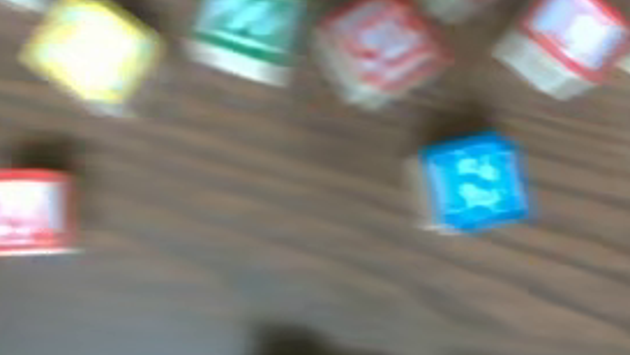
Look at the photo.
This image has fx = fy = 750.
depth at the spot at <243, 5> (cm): 27.8
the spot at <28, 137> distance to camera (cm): 29.5
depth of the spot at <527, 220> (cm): 31.0
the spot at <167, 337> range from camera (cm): 29.1
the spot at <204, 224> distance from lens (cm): 29.7
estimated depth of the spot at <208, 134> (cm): 30.1
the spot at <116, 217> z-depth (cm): 29.4
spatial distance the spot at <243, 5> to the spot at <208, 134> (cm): 5.4
